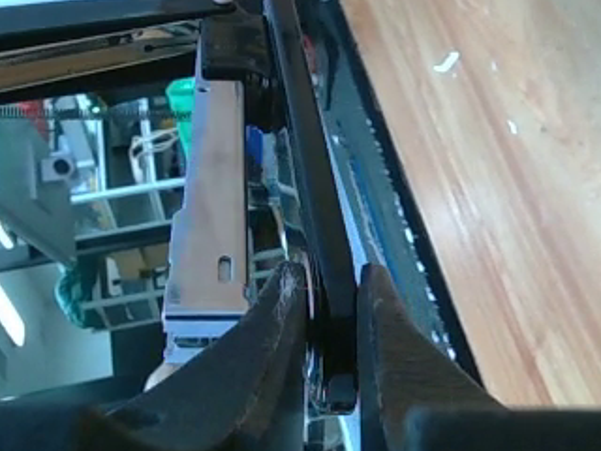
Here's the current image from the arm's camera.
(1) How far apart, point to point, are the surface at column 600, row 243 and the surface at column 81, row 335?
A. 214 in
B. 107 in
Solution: A
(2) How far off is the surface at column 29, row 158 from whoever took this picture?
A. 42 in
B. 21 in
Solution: A
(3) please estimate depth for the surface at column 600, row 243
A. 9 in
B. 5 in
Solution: A
